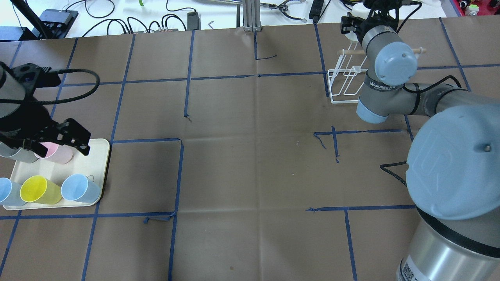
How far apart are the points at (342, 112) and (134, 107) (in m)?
0.715
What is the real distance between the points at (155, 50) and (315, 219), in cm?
84.5
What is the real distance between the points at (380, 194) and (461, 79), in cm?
52.0
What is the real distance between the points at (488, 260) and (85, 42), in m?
1.332
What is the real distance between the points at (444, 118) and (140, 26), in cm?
125.7
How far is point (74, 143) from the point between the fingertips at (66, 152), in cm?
7.4
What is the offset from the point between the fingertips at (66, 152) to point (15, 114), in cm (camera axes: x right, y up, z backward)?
2.0, 6.6, 14.7
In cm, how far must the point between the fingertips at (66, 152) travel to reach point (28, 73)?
17.8
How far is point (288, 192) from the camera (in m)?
0.804
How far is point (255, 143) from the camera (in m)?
0.873
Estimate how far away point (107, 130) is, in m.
0.925
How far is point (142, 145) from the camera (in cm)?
89.5
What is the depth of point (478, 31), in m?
1.014
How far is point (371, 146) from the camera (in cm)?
84.9
